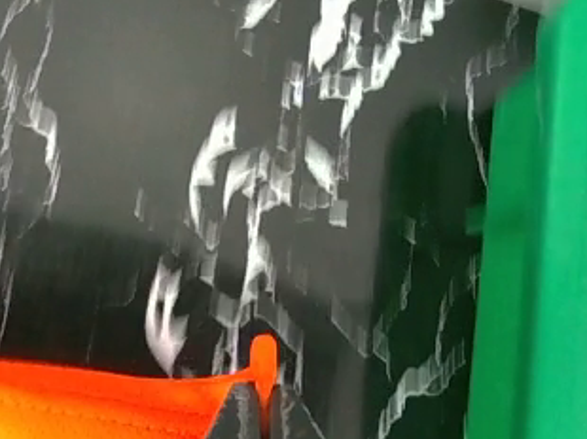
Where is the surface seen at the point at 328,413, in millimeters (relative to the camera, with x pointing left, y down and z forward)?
(-11, 62, 231)

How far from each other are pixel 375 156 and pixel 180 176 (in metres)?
0.065

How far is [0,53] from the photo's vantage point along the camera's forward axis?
0.224 metres

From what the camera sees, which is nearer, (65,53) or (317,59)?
(65,53)

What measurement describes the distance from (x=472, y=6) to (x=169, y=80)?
10.9 centimetres

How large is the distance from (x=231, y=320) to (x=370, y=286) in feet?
0.153

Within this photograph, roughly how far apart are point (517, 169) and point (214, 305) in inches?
3.93

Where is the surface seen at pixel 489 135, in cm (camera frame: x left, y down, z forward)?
(-6.7, -2.8, 26.1)

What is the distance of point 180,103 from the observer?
0.235m

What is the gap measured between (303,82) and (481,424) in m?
0.123

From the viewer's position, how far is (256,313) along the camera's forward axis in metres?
0.230

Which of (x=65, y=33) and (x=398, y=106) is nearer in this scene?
(x=65, y=33)

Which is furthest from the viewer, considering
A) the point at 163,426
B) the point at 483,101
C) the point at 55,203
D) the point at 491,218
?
the point at 483,101

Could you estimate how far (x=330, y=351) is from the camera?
0.234 meters

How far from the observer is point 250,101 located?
241mm

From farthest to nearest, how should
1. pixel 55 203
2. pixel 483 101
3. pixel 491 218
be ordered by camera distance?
pixel 483 101 > pixel 491 218 > pixel 55 203

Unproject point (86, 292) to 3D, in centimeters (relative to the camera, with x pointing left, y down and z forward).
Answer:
(6.2, 2.2, 21.9)

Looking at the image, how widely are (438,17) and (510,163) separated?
0.204ft

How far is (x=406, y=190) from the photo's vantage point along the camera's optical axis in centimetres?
25.0

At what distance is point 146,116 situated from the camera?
23.2 centimetres

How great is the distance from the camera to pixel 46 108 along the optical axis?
22.5cm

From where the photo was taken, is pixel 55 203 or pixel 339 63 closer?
pixel 55 203

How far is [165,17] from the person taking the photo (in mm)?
238
